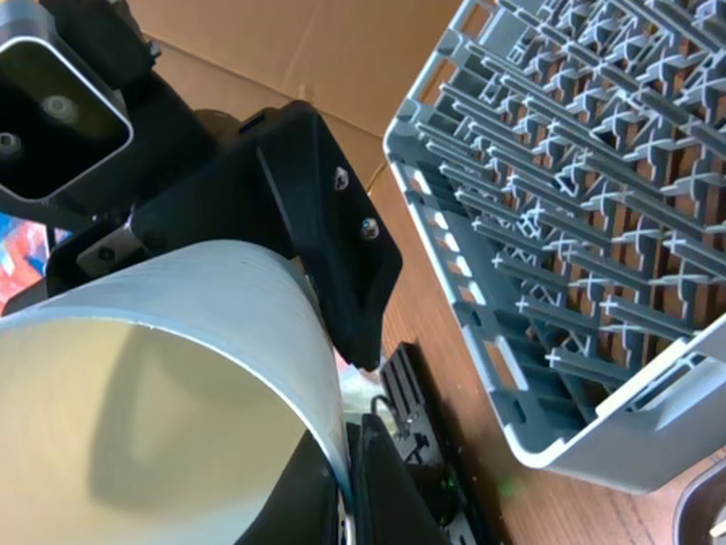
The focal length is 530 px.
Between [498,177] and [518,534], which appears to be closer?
[518,534]

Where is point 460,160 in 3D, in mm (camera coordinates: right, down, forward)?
(114, -131, 622)

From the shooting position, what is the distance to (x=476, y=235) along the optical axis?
1.909 feet

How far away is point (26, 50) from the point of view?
12.3cm

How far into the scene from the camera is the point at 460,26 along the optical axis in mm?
624

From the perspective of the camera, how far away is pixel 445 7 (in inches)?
30.34

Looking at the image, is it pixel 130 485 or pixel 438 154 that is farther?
pixel 438 154

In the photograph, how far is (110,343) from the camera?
12.7 centimetres

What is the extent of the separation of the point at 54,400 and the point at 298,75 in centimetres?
78.0

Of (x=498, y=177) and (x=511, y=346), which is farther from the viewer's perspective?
(x=498, y=177)

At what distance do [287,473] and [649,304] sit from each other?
15.68 inches

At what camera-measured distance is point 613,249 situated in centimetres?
44.2

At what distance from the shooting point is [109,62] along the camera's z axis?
148 millimetres

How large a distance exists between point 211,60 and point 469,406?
62.4 cm

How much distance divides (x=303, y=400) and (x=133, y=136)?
0.11m

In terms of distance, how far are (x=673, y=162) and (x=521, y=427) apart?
0.780 ft

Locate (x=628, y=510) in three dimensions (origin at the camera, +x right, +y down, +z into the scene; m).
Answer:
(0.188, 0.168, 0.379)

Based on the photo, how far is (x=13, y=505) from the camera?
105 mm

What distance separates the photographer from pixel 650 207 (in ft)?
1.19

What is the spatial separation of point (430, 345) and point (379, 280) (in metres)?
0.49

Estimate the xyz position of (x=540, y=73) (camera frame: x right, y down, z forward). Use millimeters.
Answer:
(195, -219, 582)

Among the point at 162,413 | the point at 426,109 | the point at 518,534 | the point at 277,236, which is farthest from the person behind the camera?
the point at 426,109

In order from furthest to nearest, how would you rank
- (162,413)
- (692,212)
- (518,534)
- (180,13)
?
(180,13) → (518,534) → (692,212) → (162,413)
